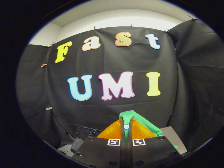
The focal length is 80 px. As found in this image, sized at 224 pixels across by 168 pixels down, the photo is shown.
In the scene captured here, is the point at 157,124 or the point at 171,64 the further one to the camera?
the point at 157,124

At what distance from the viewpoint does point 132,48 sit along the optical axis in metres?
0.766

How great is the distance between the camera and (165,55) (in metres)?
0.723

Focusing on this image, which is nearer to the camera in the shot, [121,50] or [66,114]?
[121,50]

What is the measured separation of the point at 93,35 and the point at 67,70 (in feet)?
1.979

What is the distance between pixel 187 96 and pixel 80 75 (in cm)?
128.7

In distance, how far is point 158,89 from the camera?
0.766 m

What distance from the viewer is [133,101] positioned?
802 mm

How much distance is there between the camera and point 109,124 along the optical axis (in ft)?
2.737

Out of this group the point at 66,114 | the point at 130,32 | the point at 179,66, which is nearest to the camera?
the point at 179,66

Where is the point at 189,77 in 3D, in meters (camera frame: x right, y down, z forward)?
(0.841, -0.103, 0.512)

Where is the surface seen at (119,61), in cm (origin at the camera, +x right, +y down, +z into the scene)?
(6.8, -28.3, 78.6)

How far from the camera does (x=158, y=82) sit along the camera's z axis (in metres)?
0.761

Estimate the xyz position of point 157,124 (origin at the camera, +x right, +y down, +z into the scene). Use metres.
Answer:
(0.599, 0.652, 0.785)

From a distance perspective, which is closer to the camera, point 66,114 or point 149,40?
point 149,40

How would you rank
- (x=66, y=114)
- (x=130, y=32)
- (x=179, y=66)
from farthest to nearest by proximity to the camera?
(x=66, y=114) → (x=130, y=32) → (x=179, y=66)

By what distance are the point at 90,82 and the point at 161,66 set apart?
0.840 m

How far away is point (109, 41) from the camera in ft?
2.546

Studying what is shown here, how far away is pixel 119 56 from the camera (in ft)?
2.570

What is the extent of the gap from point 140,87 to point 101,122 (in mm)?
674

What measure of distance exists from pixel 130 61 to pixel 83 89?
62.7 centimetres

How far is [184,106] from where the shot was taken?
0.564 metres

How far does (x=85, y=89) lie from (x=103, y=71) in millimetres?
299
